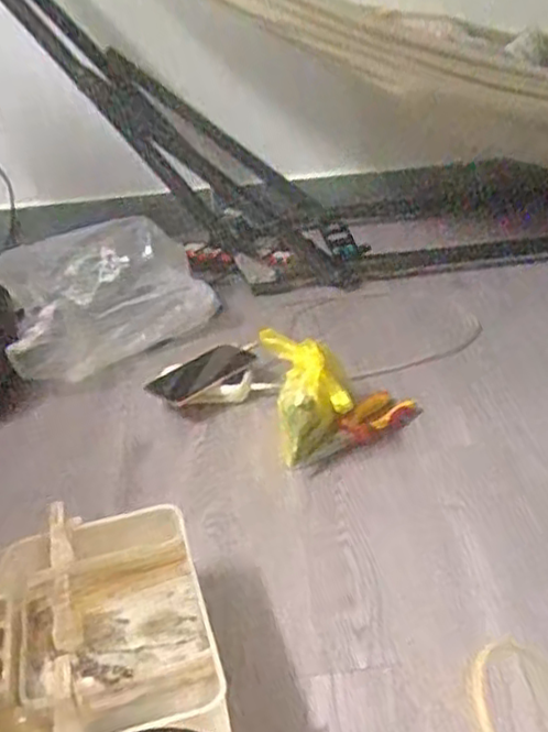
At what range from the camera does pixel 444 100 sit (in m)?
1.47

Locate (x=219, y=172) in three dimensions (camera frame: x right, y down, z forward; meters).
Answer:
(-0.106, -0.379, 1.501)

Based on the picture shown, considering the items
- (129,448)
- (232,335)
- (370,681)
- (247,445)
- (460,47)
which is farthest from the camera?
(460,47)

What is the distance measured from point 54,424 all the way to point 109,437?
12.4 centimetres

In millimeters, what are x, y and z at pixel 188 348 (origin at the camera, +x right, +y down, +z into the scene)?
(-140, -29, 1258)

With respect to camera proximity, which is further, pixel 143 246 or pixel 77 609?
pixel 143 246

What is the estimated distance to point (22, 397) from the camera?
1160 mm

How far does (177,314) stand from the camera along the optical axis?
1.27 metres

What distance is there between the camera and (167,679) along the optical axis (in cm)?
57.4

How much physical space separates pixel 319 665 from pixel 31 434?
23.58 inches

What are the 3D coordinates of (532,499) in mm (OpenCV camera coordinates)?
(267, 138, 769)

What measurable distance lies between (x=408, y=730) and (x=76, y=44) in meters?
1.06

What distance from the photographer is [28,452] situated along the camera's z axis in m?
1.05

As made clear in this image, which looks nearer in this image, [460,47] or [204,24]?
[204,24]

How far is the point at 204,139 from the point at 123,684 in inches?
41.48

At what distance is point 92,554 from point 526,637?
0.40 metres

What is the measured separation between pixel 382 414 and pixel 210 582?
0.31 m

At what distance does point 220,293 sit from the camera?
1.28 m

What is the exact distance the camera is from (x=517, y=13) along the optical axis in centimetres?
141.2

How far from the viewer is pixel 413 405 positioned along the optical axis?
965mm

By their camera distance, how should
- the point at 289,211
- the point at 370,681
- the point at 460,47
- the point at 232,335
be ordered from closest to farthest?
the point at 370,681
the point at 232,335
the point at 460,47
the point at 289,211

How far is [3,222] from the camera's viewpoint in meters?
1.85

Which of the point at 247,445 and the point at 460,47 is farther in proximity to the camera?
the point at 460,47
